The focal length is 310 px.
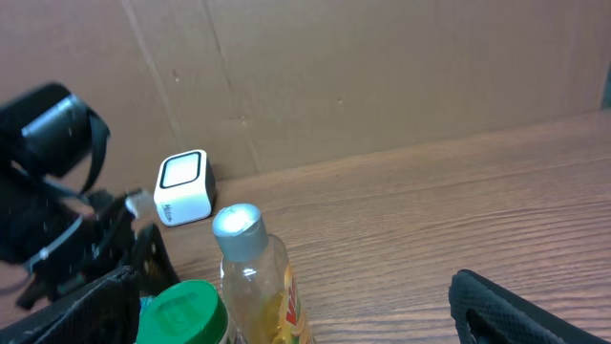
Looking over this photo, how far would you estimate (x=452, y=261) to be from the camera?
0.33 meters

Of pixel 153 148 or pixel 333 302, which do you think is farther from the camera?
pixel 153 148

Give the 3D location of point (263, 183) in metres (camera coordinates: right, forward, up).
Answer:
(-0.076, 0.610, -0.026)

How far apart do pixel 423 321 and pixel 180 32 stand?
57.2 centimetres

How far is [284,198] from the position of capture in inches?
21.19

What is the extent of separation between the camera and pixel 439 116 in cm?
58.4

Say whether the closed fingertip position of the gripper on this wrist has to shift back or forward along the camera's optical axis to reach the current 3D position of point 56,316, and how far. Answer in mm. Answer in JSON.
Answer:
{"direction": "back", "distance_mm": 31}

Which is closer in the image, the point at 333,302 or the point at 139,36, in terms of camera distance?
the point at 333,302

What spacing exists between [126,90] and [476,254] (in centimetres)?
64.9

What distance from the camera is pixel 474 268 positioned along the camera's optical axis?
315mm

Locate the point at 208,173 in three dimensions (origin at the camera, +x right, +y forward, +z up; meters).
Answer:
(-0.173, 0.570, -0.005)

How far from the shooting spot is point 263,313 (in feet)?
0.65

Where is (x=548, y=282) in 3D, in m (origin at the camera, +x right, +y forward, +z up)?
(0.227, 0.283, -0.103)

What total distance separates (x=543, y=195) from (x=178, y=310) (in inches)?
17.35

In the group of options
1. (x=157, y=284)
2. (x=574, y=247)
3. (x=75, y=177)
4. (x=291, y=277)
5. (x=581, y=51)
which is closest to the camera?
(x=291, y=277)

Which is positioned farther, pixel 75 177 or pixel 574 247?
pixel 75 177

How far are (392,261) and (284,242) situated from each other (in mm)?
148

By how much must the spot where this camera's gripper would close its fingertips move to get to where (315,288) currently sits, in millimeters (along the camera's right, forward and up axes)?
(14, 245, -94)

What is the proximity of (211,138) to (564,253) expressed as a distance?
577 millimetres

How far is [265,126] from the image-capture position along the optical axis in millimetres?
617

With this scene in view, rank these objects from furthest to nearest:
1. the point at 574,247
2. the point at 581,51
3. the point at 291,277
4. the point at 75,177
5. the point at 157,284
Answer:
the point at 75,177
the point at 581,51
the point at 574,247
the point at 157,284
the point at 291,277

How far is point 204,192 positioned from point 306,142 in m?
0.22

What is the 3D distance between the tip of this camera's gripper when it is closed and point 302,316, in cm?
14.9

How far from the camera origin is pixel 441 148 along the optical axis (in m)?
0.57

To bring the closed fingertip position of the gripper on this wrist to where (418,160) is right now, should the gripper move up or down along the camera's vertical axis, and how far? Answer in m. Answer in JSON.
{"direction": "up", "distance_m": 0.054}

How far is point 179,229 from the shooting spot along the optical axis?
20.50 inches

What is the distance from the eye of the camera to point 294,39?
54.3 cm
